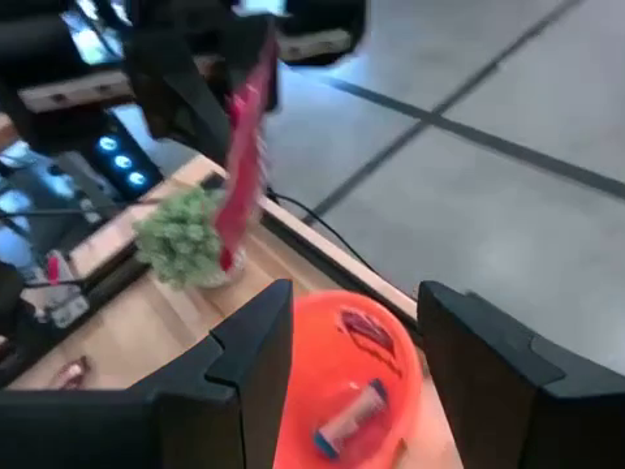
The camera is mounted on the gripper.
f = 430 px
In the tool frame, what's the up-or-down component of the offset to the red packet from the tool axis? Use a full sentence. The up/down move of the end effector in its own frame that lines it up with the red packet is 2.0 cm up.
Should the TCP slide left or right to align with the red packet? Use a full sentence. Compared with the jaws, the red packet is off to the left.
Camera distance of the red packet? Use a full sentence. Relative to the camera, the red packet sits at a depth of 15.3 cm.
